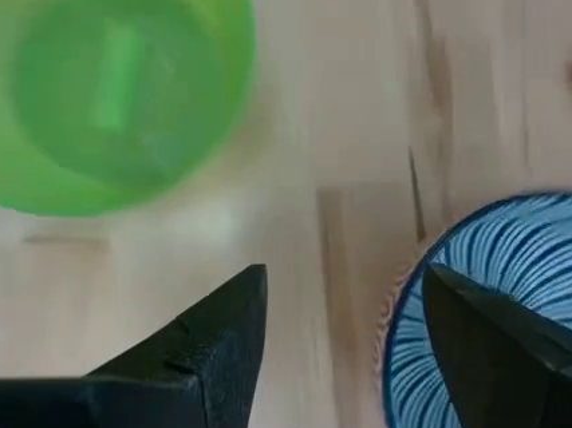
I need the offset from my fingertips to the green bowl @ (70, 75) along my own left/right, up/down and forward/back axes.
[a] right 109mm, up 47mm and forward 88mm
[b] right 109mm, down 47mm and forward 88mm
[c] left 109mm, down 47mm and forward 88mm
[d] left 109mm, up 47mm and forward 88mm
[d] left 109mm, up 47mm and forward 88mm
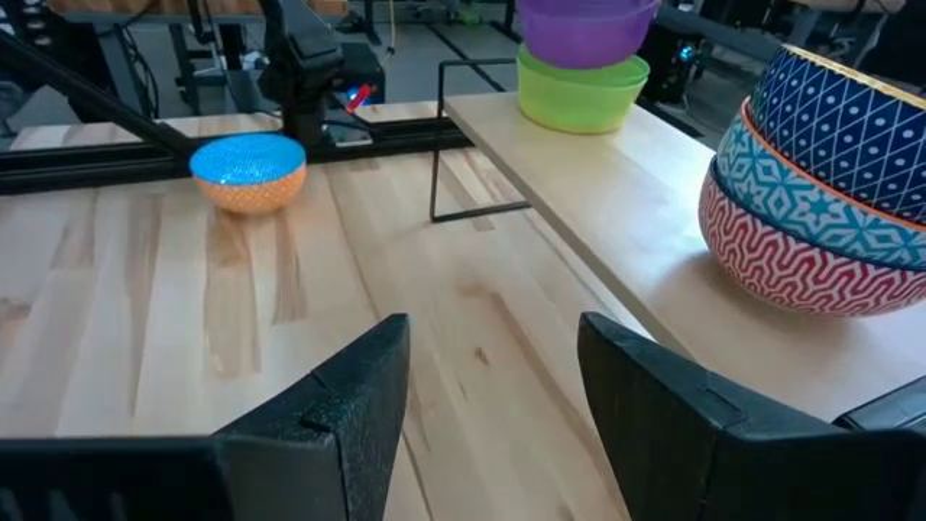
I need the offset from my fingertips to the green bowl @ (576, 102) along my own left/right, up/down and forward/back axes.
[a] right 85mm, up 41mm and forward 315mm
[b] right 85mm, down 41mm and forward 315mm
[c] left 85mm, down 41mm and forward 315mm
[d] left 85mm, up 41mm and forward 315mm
[a] right 85mm, up 41mm and forward 315mm
